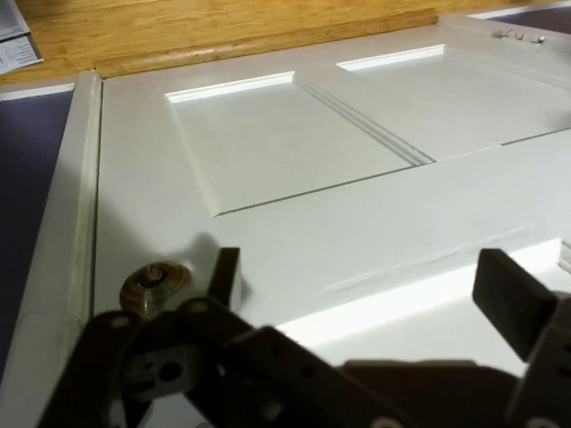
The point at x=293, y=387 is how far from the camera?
3 inches

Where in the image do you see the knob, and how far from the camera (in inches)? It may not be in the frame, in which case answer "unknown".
x=151, y=285, 12 inches

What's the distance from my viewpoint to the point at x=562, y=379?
3 inches

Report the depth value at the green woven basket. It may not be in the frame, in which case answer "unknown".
unknown

